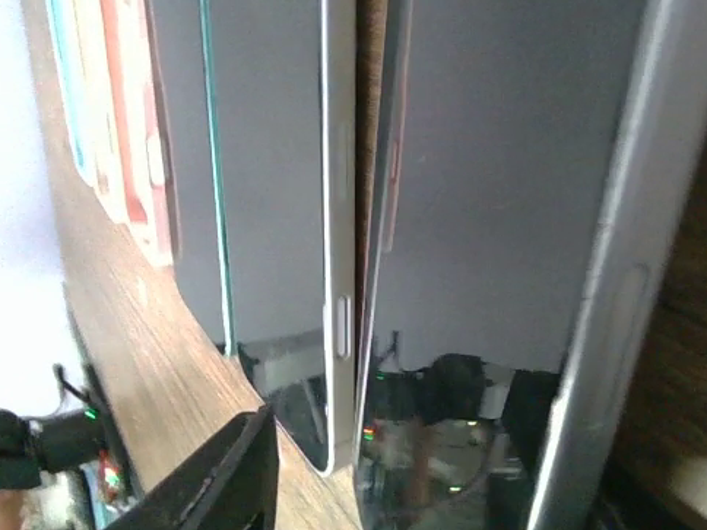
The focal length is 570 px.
Would the jaws have to travel up or down in the wrist-cam image to be aimed directly at the phone at 561,27?
Answer:
Pointing the TCP at the phone at 561,27 means moving it in the image up.
Side offset from my fingertips to the phone at 561,27?
Answer:
Centering the tool tip on the phone at 561,27 calls for a sideways translation of 1.6 cm right.
